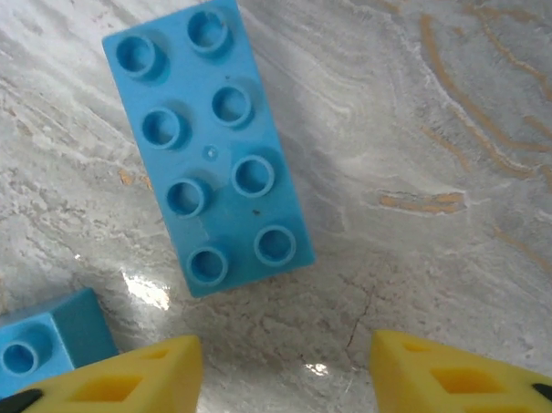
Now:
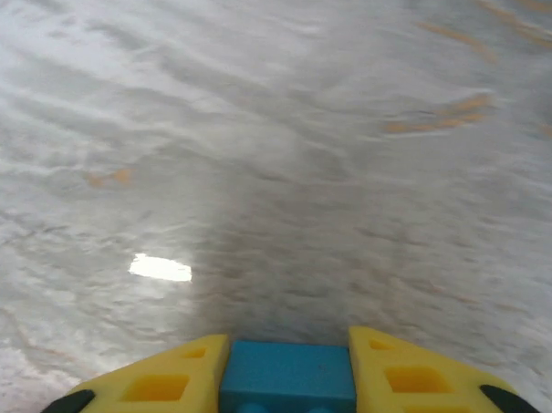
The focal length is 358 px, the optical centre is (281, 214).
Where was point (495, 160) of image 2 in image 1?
[458, 247]
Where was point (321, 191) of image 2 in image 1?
[318, 237]
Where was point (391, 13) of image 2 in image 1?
[406, 116]
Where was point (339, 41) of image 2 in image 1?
[363, 125]
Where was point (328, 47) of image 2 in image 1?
[353, 127]
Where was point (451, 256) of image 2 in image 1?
[409, 316]
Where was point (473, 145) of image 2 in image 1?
[444, 230]
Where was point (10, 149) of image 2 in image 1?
[59, 131]
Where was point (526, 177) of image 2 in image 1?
[478, 265]
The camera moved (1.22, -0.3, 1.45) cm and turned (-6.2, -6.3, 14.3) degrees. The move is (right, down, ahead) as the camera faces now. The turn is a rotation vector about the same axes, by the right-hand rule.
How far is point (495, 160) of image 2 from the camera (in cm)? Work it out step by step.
Same point in image 1: (458, 247)
Lens distortion: small
Without the rotation = (458, 247) rotated by (6.2, 6.3, -14.3) degrees = (508, 157)
Parallax in x = 508 − 495 = 13 px
Pixels from centre = 508 − 281 = 227 px
Depth = (focal length × move right − pixels from centre × move ahead) / parallax = (358 × 1.22 − 227 × 1.45) / 13 = (436.76 − 329.15) / 13 = 107.61 / 13 = 8.3 cm
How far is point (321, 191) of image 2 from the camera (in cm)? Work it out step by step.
Same point in image 1: (318, 237)
Lens distortion: small
Without the rotation = (318, 237) rotated by (6.2, 6.3, -14.3) degrees = (358, 184)
Parallax in x = 358 − 321 = 37 px
Pixels from centre = 358 − 281 = 77 px
Depth = (focal length × move right − pixels from centre × move ahead) / parallax = (358 × 1.22 − 77 × 1.45) / 37 = (436.76 − 111.65) / 37 = 325.11 / 37 = 8.8 cm
